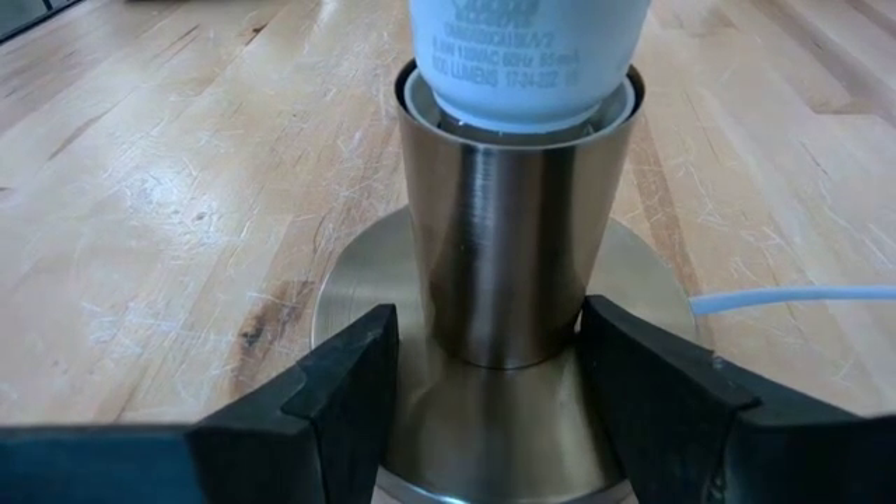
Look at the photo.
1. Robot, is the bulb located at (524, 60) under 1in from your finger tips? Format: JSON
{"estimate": false}
